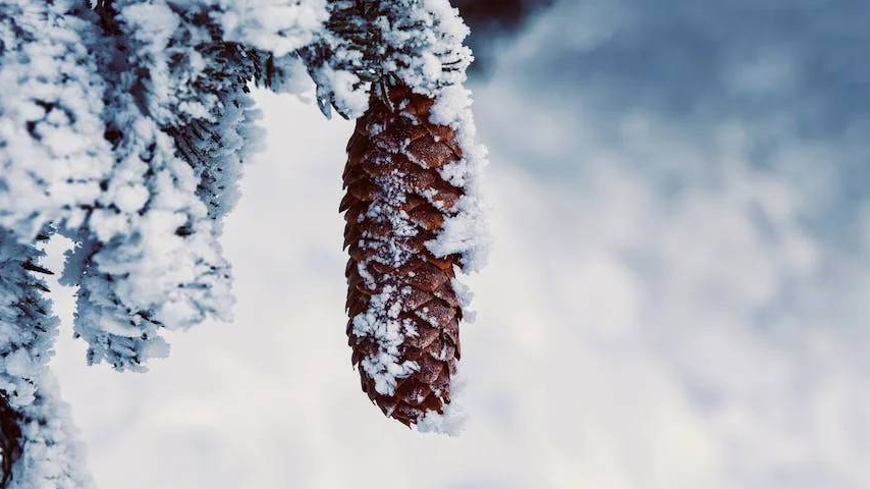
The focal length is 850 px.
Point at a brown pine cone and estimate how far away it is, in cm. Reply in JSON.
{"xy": [401, 256], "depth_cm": 31.0}
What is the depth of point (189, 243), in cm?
25.2
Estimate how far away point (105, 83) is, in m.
0.259
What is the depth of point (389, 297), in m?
0.309
